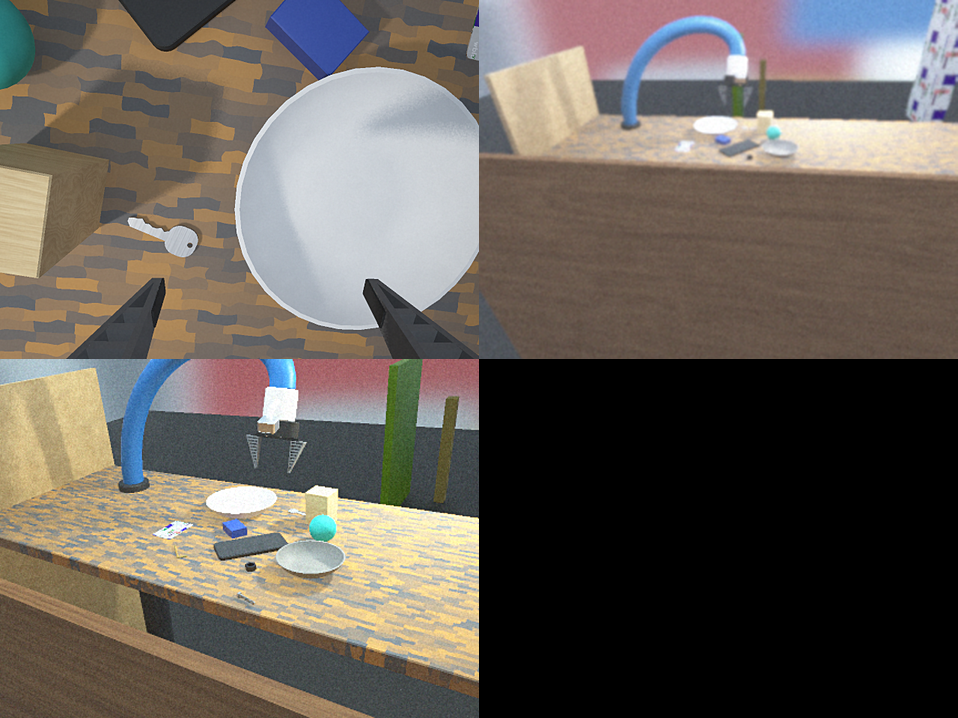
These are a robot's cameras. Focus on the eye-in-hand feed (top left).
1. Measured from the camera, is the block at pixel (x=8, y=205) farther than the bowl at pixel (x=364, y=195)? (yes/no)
No
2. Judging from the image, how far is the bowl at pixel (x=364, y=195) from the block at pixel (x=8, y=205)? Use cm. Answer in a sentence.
The distance of the bowl at pixel (x=364, y=195) from the block at pixel (x=8, y=205) is about 21.4 cm.
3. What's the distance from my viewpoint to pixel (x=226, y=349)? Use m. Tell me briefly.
The camera sees pixel (x=226, y=349) at a depth of 0.240 m.
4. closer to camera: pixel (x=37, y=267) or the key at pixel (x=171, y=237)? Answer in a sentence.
In this photo, of pixel (x=37, y=267) and the key at pixel (x=171, y=237), the one closer to the camera is pixel (x=37, y=267).
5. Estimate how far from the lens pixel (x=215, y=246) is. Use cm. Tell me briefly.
The z-distance from the camera to pixel (x=215, y=246) is 22.6 cm.
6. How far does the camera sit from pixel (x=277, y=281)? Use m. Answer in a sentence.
In this image, the depth of pixel (x=277, y=281) is roughly 0.206 m.
